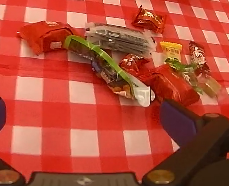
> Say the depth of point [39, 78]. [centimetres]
27.4 centimetres.
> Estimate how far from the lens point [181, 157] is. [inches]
3.0 inches.
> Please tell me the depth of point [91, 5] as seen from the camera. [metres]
0.359 metres.
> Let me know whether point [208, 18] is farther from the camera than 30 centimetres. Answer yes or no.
Yes.
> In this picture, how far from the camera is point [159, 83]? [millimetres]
297 millimetres.
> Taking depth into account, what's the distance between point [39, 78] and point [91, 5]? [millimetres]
145 millimetres.
